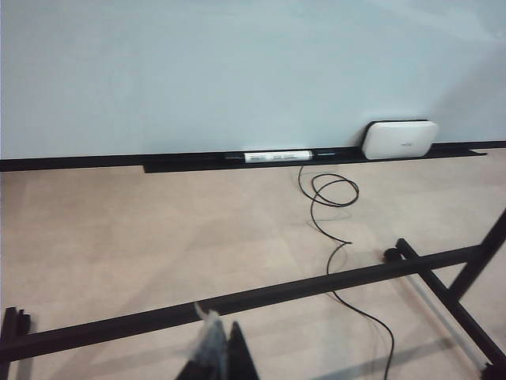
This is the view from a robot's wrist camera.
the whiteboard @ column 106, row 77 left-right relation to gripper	left
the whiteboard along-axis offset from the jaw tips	0.349 meters
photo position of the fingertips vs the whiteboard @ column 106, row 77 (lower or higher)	lower
